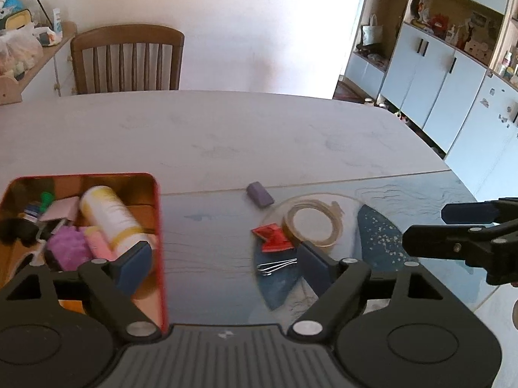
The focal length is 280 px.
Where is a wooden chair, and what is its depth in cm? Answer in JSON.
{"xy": [128, 35], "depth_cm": 95.2}
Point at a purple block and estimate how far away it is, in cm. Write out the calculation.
Position in the image: (259, 195)
Opposite edges: (249, 183), (268, 207)
Apparent size = √((268 - 249)² + (207 - 183)²) = 31 px
Physical size ≈ 4.1 cm
Depth = focal length · physical size / apparent size = 280 · 4.1 / 31 = 37.0 cm
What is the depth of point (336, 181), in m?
0.43
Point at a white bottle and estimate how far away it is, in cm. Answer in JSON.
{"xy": [111, 215], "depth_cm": 26.4}
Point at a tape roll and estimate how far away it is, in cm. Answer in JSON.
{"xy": [313, 225], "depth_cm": 33.1}
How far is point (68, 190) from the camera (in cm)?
29.7
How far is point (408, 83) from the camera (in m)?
2.03
